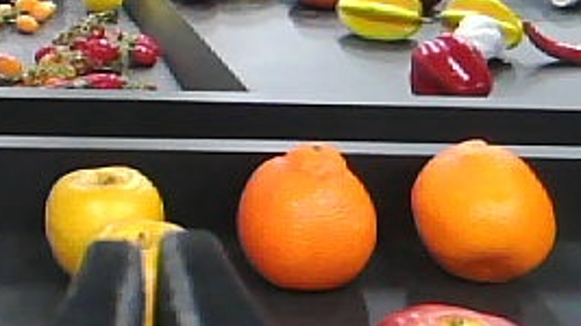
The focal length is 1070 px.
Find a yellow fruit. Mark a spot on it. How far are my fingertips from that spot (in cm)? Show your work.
Where the fingertips would meet: pixel (159, 310), depth ≈ 12.0 cm
Yellow fruit: pixel (377, 9), depth ≈ 133.7 cm
Ahead = object depth - fingertip depth = 133.7 - 12.0 = 121.7 cm
Right of the fingertips ≈ 27.4 cm
Down from the fingertips ≈ -7.1 cm
Total distance = √(ahead² + right² + down²) = √(121.7² + 27.4² + (-7.1)²) = 124.9 cm
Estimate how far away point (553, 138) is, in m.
0.930
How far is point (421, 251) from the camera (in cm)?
81.3
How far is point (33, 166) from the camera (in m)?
0.801
